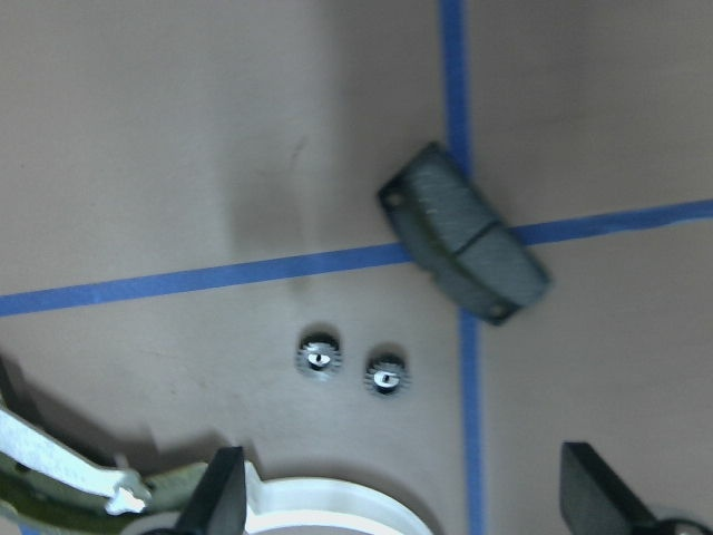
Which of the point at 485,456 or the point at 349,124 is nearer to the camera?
the point at 349,124

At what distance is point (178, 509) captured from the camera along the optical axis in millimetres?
253

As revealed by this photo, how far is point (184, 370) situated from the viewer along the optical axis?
0.829 feet

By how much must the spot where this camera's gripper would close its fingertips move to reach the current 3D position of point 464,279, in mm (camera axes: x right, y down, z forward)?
(36, -53, 77)

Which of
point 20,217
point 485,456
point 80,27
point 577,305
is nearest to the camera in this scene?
point 80,27

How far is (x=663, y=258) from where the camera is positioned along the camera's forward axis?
0.247 meters

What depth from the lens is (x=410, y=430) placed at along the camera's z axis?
10.65 inches

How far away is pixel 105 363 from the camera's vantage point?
0.249 meters

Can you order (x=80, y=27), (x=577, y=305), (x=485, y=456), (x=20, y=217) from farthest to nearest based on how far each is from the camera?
(x=485, y=456) → (x=577, y=305) → (x=20, y=217) → (x=80, y=27)

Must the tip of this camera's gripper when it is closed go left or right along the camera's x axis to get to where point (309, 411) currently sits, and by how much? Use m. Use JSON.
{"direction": "left", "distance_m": 0.038}

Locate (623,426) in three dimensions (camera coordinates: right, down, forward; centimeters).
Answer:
(14.2, 8.4, 27.7)

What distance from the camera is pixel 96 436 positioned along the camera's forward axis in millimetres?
261

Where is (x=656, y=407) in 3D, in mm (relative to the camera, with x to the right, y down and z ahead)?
(158, 73, 275)

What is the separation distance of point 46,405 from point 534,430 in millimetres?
249

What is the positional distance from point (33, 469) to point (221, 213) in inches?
5.96

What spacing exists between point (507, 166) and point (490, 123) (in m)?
0.021

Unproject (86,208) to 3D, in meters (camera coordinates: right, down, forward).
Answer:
(-0.120, -0.027, 0.226)

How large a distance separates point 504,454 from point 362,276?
0.421 feet

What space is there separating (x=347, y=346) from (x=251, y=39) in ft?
0.468

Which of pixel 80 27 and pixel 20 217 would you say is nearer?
pixel 80 27

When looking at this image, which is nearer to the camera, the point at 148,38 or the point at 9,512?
the point at 148,38

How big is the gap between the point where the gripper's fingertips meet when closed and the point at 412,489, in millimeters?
139

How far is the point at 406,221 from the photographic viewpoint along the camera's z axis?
0.229 metres

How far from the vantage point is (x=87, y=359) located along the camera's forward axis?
0.248 meters

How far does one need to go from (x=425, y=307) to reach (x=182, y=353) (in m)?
0.119

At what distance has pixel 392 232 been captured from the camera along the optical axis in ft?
0.769

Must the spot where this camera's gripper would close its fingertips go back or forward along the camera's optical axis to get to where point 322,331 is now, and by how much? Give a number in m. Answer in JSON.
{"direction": "forward", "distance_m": 0.090}
